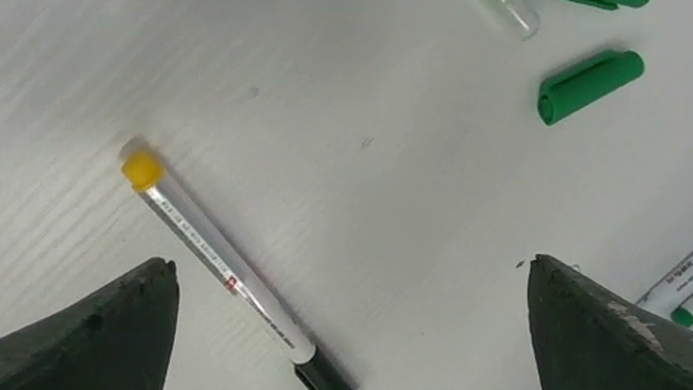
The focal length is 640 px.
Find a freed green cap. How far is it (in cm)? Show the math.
Pixel: (612, 68)
Opposite edges: (538, 107), (637, 53)
Apparent size = √((637 - 538)² + (107 - 53)²) = 113 px
True size ≈ 4.2 cm
Distance from the camera = focal length · true size / apparent size = 640 · 4.2 / 113 = 23.8 cm
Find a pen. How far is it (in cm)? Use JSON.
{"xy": [154, 183], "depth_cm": 18.5}
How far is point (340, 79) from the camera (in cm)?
20.1
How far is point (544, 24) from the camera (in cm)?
22.0
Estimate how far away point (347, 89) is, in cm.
20.3
